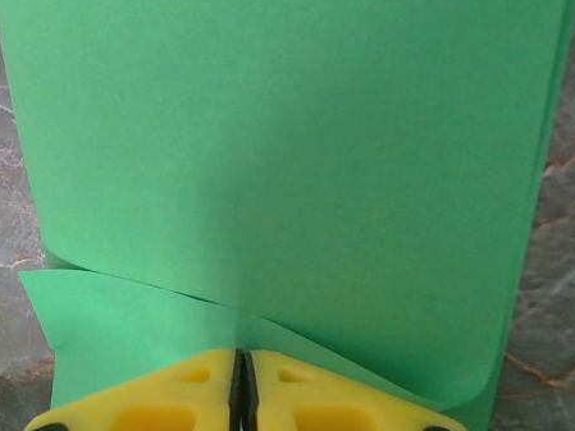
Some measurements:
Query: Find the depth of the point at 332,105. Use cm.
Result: 6.7 cm
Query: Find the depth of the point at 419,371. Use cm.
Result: 7.7 cm
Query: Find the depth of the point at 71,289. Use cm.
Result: 11.1 cm
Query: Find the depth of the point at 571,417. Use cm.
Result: 6.8 cm
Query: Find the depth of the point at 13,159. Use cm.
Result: 10.9 cm
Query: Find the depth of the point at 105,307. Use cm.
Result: 10.7 cm
